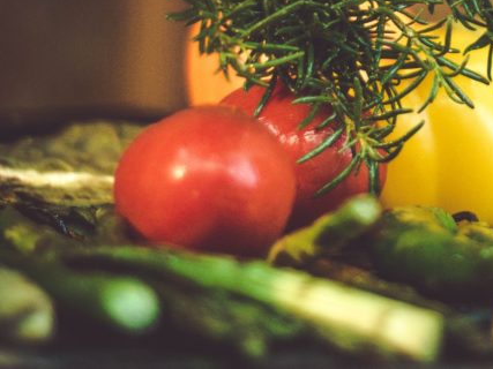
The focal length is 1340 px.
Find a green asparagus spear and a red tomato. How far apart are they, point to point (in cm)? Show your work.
Green asparagus spear: pixel (297, 299), depth ≈ 43.5 cm
Red tomato: pixel (207, 182), depth ≈ 49.7 cm
Offset in the image plane ≈ 5.4 cm
Depth offset = 49.7 - 43.5 = 6.2 cm
Total distance = sqrt(offset in the image plane^2 + depth offset^2) = sqrt(5.4^2 + 6.2^2) = 8.2 cm
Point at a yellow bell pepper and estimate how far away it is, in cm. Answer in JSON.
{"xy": [463, 149], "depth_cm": 59.8}
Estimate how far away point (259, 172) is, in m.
0.503
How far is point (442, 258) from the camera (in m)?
0.486
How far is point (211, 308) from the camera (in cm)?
42.9
